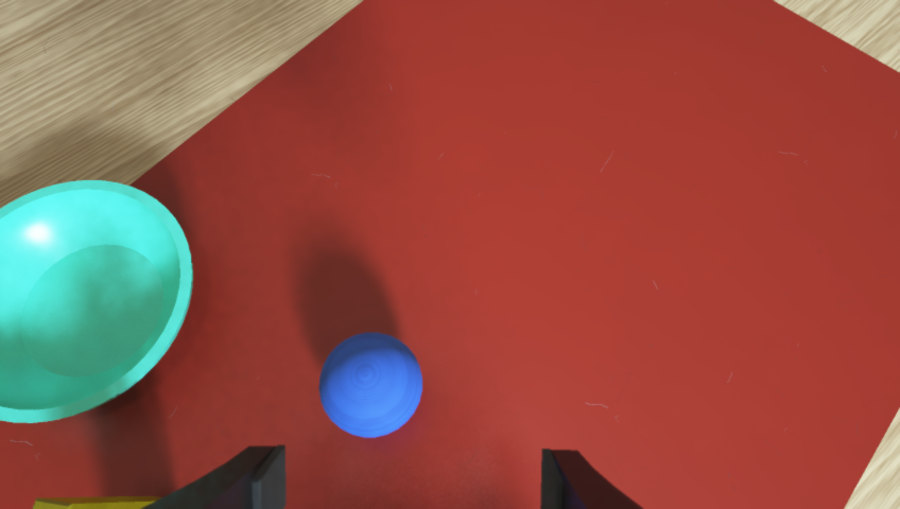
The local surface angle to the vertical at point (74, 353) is 90 deg.
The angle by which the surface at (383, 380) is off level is 21 deg.
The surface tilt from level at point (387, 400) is 37 deg.
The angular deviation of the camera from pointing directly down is 23 deg.
